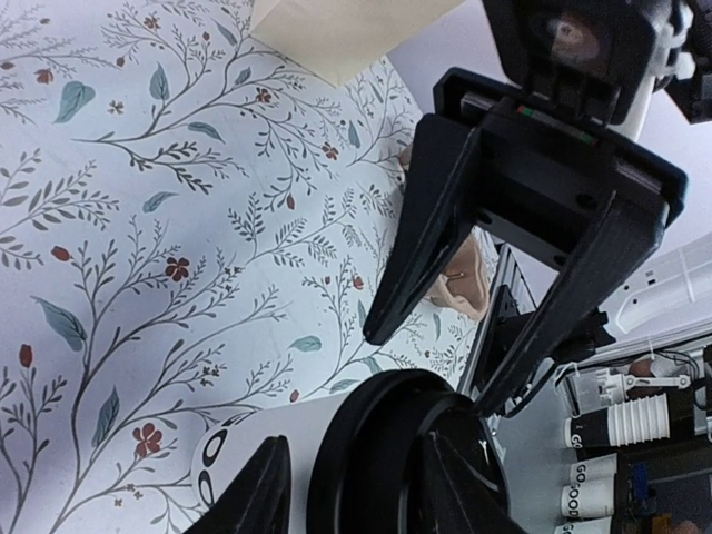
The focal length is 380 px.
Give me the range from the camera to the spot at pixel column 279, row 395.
20.8 cm

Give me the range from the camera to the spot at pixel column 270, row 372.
20.8 cm

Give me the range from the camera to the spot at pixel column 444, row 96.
12.9 cm

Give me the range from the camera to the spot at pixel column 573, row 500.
51.5 cm

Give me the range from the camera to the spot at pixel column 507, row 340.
43.2 cm

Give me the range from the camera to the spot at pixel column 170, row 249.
18.4 cm

